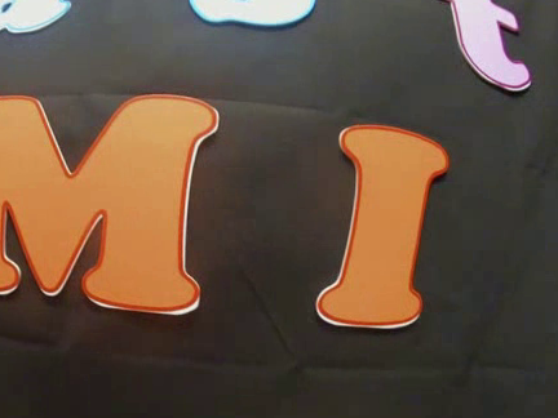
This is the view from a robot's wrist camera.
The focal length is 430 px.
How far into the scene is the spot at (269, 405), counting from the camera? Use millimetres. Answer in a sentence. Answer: The range from the camera to the spot at (269, 405) is 541mm.
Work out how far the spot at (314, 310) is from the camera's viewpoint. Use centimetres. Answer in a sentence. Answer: The spot at (314, 310) appears at a camera distance of 54cm.
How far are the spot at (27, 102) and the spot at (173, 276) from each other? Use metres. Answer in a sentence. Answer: The spot at (27, 102) and the spot at (173, 276) sit about 0.33m from each other.
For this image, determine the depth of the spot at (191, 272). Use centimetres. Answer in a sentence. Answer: In camera coordinates, the spot at (191, 272) has a depth of 50cm.
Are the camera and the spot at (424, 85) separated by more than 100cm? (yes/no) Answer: No.
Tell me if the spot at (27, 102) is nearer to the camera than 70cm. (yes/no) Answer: Yes.
